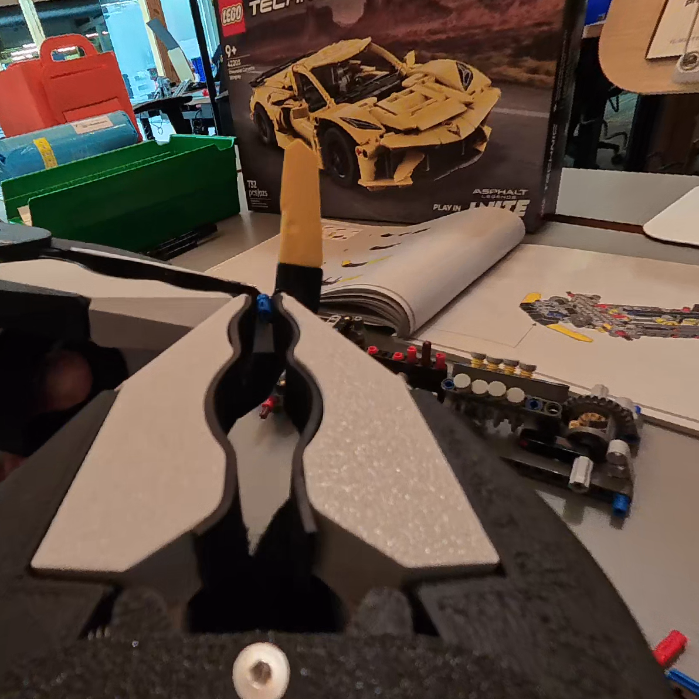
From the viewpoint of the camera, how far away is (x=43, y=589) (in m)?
0.06

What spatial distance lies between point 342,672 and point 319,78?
1.903 feet

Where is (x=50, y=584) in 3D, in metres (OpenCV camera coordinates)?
(-0.040, 0.031, 0.056)

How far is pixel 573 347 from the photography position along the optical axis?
330mm

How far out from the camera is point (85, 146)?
1135 mm

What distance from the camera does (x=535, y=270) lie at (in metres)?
0.42

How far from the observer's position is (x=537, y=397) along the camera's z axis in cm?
26.0

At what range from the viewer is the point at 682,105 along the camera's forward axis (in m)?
2.21

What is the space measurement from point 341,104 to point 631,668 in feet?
1.83

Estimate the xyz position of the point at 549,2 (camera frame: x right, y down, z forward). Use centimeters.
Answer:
(14.8, -27.1, 40.3)

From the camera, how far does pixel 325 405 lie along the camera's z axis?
92mm

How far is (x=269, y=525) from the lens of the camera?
0.740 feet

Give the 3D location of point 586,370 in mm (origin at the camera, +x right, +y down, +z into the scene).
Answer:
(134, 13, 309)

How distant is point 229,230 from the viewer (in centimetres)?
61.9
